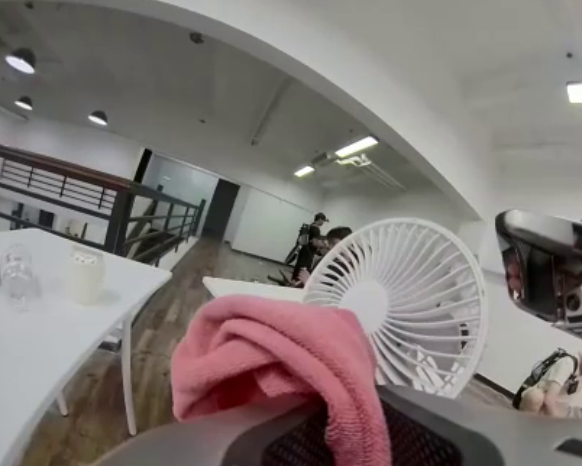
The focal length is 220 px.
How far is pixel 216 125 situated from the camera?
588.9 cm

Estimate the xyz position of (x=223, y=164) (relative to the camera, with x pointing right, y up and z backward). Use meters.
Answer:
(-1.857, 1.875, -6.081)

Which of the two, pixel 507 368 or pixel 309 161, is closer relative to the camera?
pixel 507 368

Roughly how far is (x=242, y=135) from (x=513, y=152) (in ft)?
20.15

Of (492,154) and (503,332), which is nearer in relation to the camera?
(503,332)

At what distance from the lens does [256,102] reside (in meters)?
4.46

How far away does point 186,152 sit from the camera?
5.78 m

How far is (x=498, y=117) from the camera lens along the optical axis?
1.77 metres

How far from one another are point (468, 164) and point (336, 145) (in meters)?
3.16

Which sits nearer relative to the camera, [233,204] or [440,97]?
[440,97]

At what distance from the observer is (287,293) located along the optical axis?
0.88 meters

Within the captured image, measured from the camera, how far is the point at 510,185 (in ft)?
6.49

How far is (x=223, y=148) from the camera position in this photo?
238.49 inches

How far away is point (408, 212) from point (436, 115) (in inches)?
90.64

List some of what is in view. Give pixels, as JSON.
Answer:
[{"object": "grille", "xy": [426, 453]}, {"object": "plain hub", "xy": [397, 303]}]

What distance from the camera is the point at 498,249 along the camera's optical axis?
1936 mm

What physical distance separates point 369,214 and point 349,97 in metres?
3.60

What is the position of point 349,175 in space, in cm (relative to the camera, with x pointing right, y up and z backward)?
(148.3, 154.5, -559.3)
